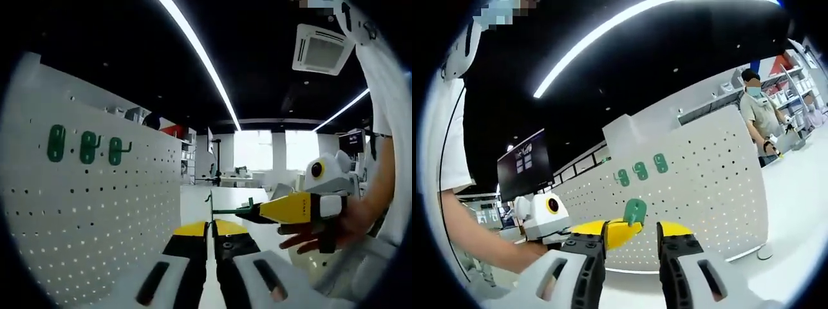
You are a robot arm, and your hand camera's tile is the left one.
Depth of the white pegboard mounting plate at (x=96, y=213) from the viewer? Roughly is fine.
Roughly 14 cm.
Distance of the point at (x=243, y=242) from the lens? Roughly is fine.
Approximately 7 cm.
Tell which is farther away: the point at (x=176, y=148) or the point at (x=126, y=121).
The point at (x=176, y=148), it's more distant.
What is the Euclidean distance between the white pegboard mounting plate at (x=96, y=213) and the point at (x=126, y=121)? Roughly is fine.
~16 cm
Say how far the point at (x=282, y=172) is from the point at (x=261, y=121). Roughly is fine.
Around 219 cm.
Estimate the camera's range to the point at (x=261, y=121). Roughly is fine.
Maybe 476 cm.
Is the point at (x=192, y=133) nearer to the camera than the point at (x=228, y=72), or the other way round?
The point at (x=228, y=72) sits closer.
